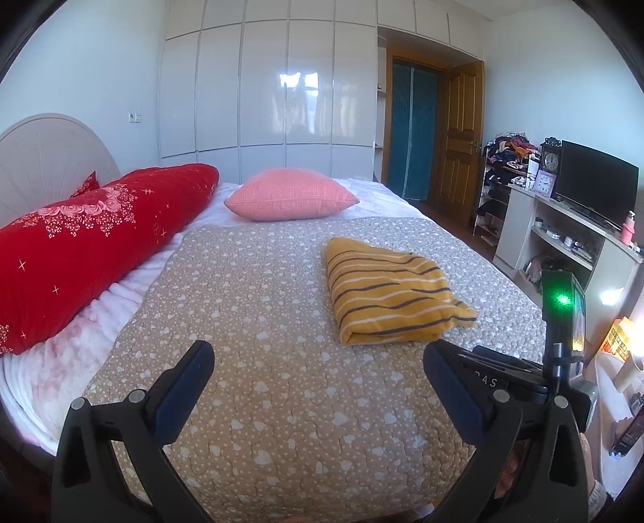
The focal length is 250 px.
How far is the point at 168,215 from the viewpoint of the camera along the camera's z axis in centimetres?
61.3

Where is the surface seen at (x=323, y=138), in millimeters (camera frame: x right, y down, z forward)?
(33, -1223, 2090)

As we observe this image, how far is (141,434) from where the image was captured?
0.045m

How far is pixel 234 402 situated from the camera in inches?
9.90

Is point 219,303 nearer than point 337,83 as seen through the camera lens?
Yes

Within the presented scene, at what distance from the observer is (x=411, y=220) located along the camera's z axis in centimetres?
83.6

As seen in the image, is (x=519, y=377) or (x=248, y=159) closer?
(x=519, y=377)

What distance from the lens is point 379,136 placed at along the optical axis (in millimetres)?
2575

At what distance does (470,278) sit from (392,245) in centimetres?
23.1

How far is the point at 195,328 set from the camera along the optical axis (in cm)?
35.9

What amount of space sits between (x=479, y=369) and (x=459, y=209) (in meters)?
3.014

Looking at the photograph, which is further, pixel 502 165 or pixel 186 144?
pixel 186 144

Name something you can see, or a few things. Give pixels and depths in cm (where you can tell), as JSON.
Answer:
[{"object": "beige heart-patterned bedspread", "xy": [262, 322], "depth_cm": 38.4}, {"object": "long red pillow", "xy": [93, 241]}, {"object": "television", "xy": [596, 185]}, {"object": "wooden door", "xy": [459, 141], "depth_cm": 236.6}, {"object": "pink cushion", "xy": [290, 195], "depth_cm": 74.0}]

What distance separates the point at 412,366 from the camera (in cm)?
30.8

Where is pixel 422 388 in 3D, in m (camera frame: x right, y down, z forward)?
(0.133, 0.154, 0.274)

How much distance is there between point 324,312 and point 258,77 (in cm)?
231.8

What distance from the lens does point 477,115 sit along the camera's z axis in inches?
75.25

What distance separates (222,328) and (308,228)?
1.440 feet
